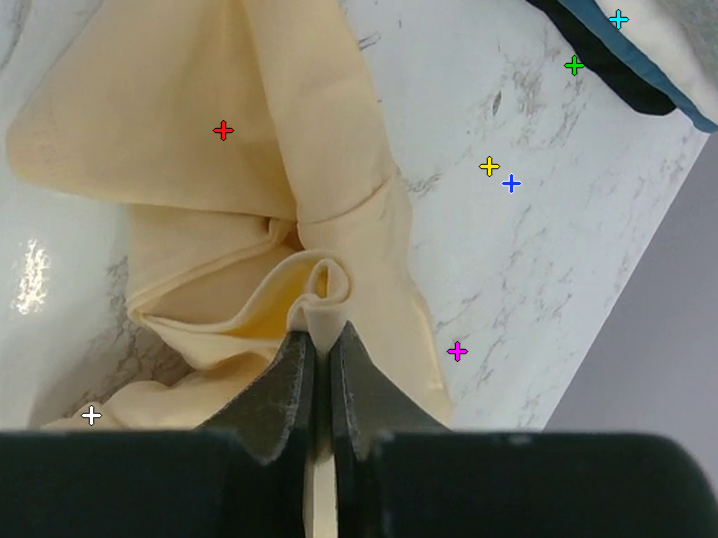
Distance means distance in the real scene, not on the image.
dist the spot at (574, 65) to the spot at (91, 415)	330 millimetres.
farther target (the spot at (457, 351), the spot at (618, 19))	The spot at (457, 351).
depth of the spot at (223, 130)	207 millimetres.
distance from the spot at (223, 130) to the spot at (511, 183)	211 millimetres.
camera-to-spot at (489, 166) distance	335 millimetres.
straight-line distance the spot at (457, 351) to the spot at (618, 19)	236 millimetres.
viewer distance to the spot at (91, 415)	214 millimetres.
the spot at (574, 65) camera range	338 millimetres.
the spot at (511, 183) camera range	354 millimetres.
